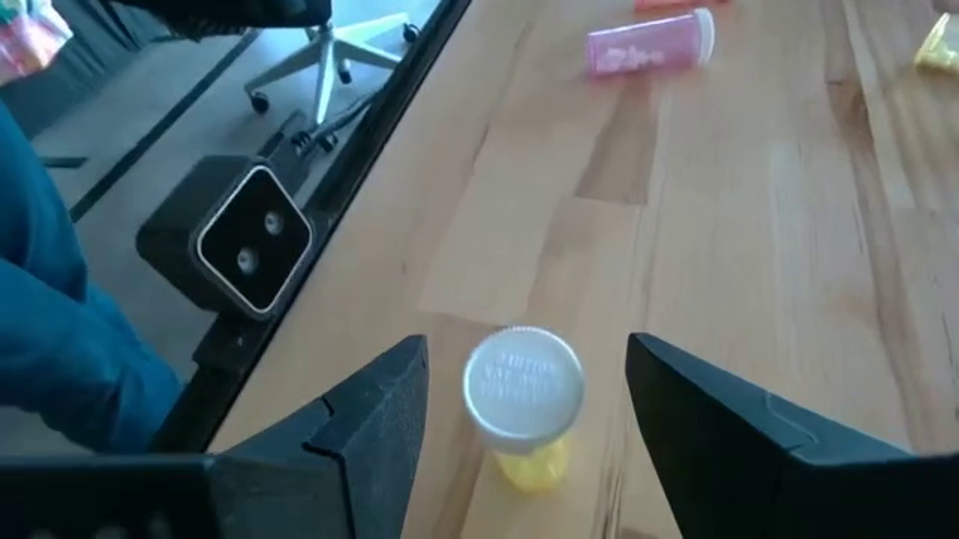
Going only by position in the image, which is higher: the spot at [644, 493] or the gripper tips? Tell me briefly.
In the image, the gripper tips appear higher than the spot at [644, 493].
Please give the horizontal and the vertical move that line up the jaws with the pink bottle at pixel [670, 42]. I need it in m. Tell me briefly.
Translate 0.085 m to the right and 0.079 m up.
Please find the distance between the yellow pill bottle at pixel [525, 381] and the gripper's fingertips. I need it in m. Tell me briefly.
About 0.007 m.
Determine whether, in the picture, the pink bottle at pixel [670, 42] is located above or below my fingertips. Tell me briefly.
The pink bottle at pixel [670, 42] appears above the fingertips in the picture.
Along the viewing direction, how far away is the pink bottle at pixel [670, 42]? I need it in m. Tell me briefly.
0.256 m, roughly.
